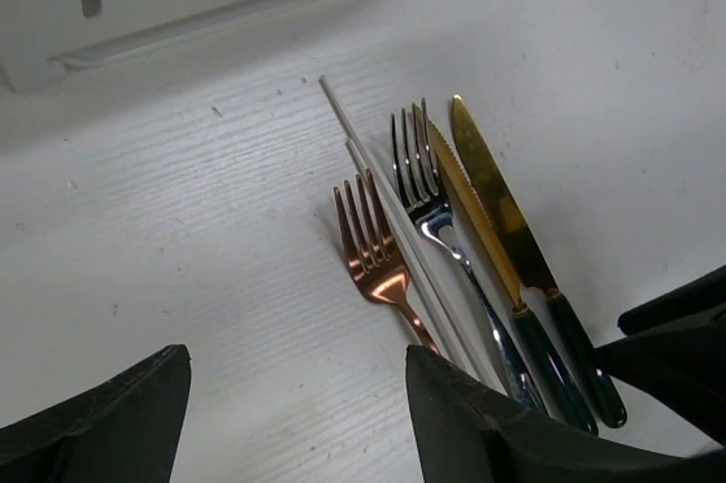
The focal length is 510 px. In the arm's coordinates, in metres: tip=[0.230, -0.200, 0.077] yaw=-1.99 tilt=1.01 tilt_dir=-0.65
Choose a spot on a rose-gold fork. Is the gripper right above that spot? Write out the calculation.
Rose-gold fork: at (378, 268)
Going straight down, the gripper lands at: (245, 352)
Gap right in the image: about 0.061 m
Gap up in the image: about 0.038 m
Image right, in the arm's axes = (cos(yaw), sin(yaw)) = (cos(-1.99), sin(-1.99)) = (-0.407, -0.913)
Image up, in the arm's axes = (-sin(yaw), cos(yaw)) = (0.913, -0.407)
Move = gap right * image right + gap up * image up = 0.061 * (-0.407, -0.913) + 0.038 * (0.913, -0.407) = (0.010, -0.071) m
New position = tip + move = (0.230, -0.200) + (0.010, -0.071) = (0.240, -0.271) m
Length of the move = sqrt(0.010^2 + (-0.071)^2) = 0.072 m
Lined up (within 0.02 m)? 0.072 >= 0.02, so no
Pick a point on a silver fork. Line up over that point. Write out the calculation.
Silver fork: at (424, 196)
Going straight down, the gripper lands at: (245, 352)
Gap right in the image: about 0.087 m
Gap up in the image: about 0.074 m
Image right, in the arm's axes = (cos(yaw), sin(yaw)) = (cos(-1.99), sin(-1.99)) = (-0.407, -0.913)
Image up, in the arm's axes = (-sin(yaw), cos(yaw)) = (0.913, -0.407)
Move = gap right * image right + gap up * image up = 0.087 * (-0.407, -0.913) + 0.074 * (0.913, -0.407) = (0.032, -0.110) m
New position = tip + move = (0.230, -0.200) + (0.032, -0.110) = (0.262, -0.310) m
Length of the move = sqrt(0.032^2 + (-0.110)^2) = 0.115 m
Already lined up (within 0.02 m)? 0.115 >= 0.02, so no
